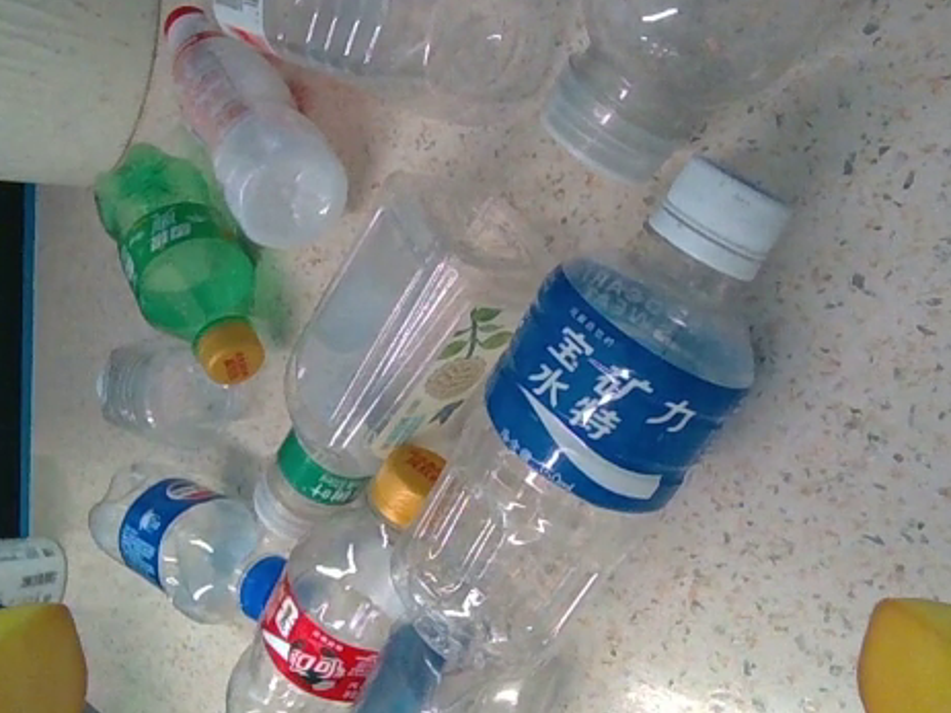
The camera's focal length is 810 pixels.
Is the red-label bottle located at (311, 650) more or less of a hazard to an arm working on the right side of the view than to one on the left?
less
To close the horizontal gap between the red-label bottle located at (311, 650) and the gripper by moving only the gripper, should it be shifted left or right?
left
Seen from the camera, would moving rightward make the gripper's sideways miss of the green bottle located at (177, 257) worse?
yes
